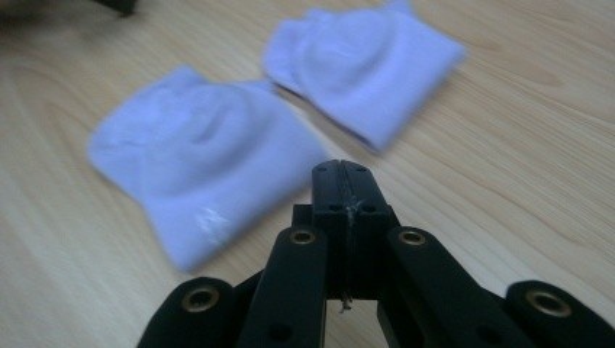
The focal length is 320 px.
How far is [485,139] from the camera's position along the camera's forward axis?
17.6cm

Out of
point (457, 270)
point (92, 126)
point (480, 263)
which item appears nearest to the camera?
point (457, 270)

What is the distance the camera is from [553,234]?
0.154 metres

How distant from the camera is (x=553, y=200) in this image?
0.162 metres

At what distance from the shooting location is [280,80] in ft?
0.603

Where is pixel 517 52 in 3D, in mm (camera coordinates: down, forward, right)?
(-80, 208, 140)

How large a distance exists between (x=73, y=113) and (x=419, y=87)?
0.192 meters

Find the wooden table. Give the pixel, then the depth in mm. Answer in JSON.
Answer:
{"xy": [522, 145], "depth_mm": 176}

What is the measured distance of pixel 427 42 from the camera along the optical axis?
0.180 m

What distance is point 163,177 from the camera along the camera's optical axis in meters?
0.156

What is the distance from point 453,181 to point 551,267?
5.8cm

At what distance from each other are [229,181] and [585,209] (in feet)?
0.594

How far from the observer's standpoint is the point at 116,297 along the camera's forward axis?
0.134 metres

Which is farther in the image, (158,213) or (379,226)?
(158,213)

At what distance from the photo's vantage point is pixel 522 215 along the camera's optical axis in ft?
0.516

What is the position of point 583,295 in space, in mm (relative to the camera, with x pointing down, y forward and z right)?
(55, 142, 125)

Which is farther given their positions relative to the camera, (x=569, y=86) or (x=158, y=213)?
(x=569, y=86)

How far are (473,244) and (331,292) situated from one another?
0.101 meters
